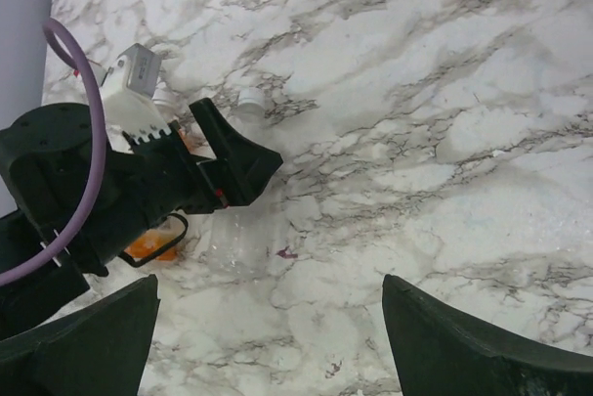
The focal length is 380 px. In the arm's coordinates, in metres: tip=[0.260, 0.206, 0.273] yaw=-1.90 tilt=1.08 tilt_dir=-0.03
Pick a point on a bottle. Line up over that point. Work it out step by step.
Bottle: at (239, 248)
Going straight down, the gripper lands at: (406, 287)
Gap right in the image ≈ -0.195 m
Gap up in the image ≈ 0.050 m
Image right, in the arm's axes = (cos(yaw), sin(yaw)) = (cos(-1.90), sin(-1.90)) = (-0.323, -0.946)
Image up, in the arm's axes = (-sin(yaw), cos(yaw)) = (0.946, -0.323)
Move = gap right × image right + gap up × image up = -0.195 × (-0.323, -0.946) + 0.050 × (0.946, -0.323) = (0.110, 0.168) m
Goal = tip + move = (0.260, 0.206) + (0.110, 0.168) = (0.370, 0.374) m
Length of the move = √(0.110² + 0.168²) = 0.201 m
Lined up already (within 0.02 m)? 0.201 ≥ 0.02, so no
